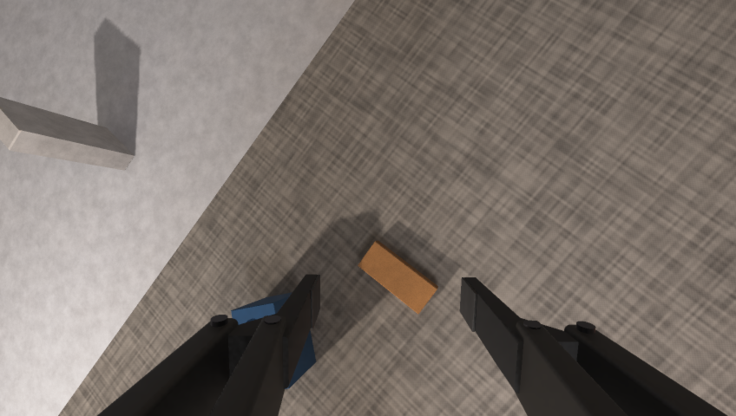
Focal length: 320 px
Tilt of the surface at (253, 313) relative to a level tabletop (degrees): 0
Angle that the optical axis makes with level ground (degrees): 75
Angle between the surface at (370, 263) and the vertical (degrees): 90
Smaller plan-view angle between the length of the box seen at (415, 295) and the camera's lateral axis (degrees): 36
